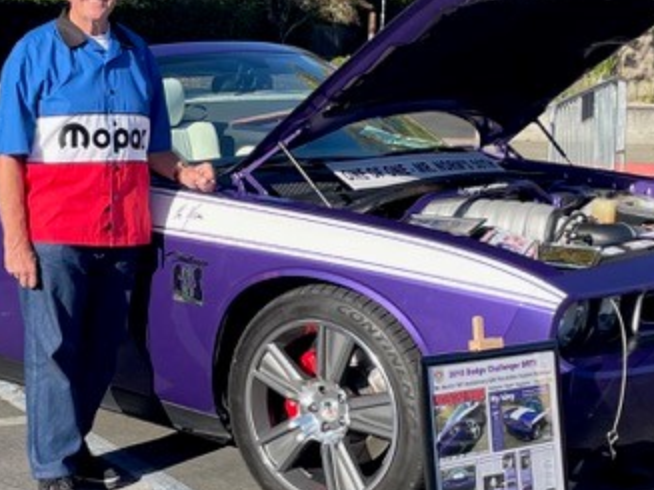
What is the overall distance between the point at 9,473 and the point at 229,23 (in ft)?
121

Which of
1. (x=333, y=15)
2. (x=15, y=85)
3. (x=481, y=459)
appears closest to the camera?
(x=481, y=459)

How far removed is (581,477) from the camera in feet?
13.5

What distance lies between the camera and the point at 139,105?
4475 mm

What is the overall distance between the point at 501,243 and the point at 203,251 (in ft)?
3.21

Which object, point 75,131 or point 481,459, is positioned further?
point 75,131

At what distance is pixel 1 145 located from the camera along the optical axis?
4.29m

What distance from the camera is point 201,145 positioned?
16.9ft

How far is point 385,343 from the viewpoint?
4.01m

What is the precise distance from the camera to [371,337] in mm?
4042

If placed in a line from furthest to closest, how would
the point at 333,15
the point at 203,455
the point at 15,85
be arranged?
the point at 333,15 > the point at 203,455 > the point at 15,85

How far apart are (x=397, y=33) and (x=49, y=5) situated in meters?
32.9

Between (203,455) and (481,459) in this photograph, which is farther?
(203,455)

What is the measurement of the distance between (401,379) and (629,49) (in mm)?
17920

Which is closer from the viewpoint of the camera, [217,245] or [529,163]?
[217,245]

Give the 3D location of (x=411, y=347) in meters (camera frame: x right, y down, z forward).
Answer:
(0.24, 0.30, 3.99)

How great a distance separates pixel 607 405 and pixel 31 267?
1.85 metres

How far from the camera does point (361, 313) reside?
4064 millimetres

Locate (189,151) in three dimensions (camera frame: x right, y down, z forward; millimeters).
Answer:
(-525, -358, 5134)

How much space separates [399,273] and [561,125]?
4861mm

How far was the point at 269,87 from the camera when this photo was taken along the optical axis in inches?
228

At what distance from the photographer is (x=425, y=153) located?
5520 mm

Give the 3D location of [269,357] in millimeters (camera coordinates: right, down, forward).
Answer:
(-185, 357, 4313)
